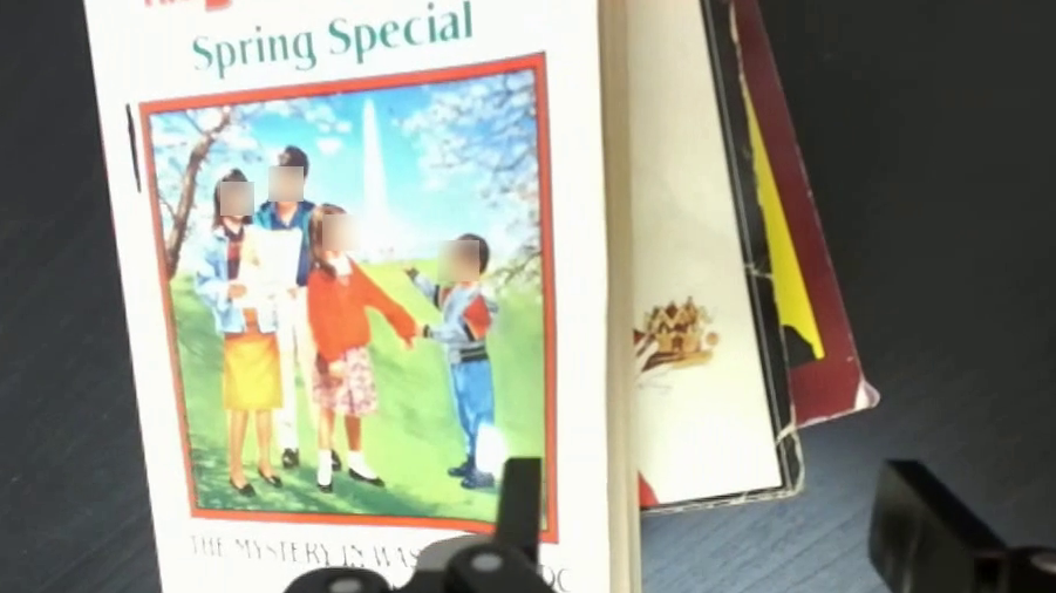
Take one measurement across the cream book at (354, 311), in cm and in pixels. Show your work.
Physical size ≈ 14.8 cm
Edges: (127, 316), (632, 306)
Apparent size = √((632 − 127)² + (316 − 306)²) = 505 px
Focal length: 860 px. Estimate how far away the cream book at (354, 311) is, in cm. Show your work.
Depth = focal length × physical size ÷ apparent size = 860 × 14.8 ÷ 505 = 25.2 cm
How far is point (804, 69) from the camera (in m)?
0.23
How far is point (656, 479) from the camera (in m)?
0.24
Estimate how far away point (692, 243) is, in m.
0.23
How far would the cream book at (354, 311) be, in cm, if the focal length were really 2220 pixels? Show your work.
Depth = focal length × physical size ÷ apparent size = 2220 × 14.8 ÷ 505 = 65.1 cm
